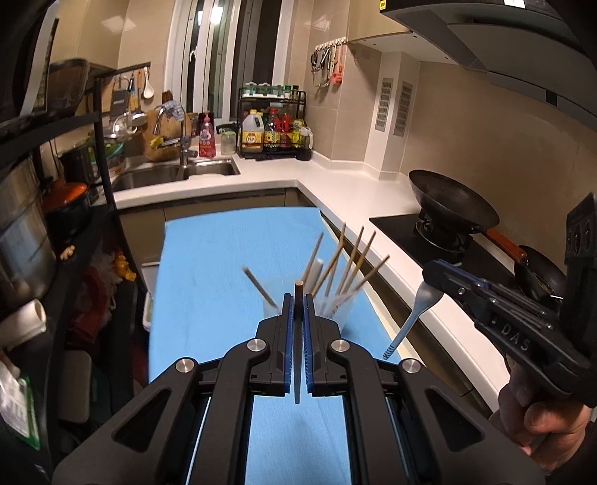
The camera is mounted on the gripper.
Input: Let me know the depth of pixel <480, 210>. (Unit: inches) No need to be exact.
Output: 24 inches
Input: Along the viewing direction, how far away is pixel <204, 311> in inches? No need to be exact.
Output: 17 inches
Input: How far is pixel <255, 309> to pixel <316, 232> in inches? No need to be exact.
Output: 13 inches
